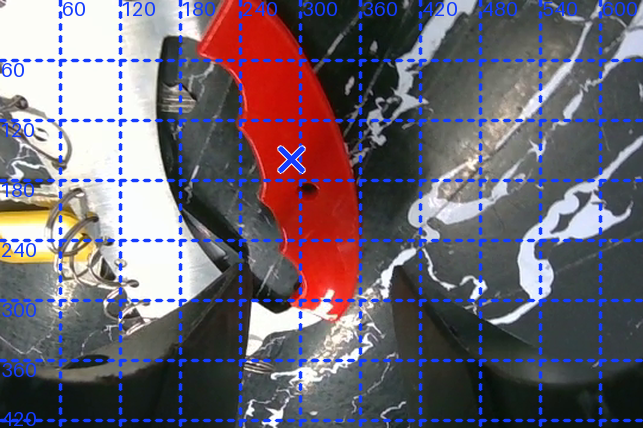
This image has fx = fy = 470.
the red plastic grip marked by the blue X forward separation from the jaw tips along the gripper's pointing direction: 0.8 in
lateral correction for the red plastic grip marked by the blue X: left by 0.3 in
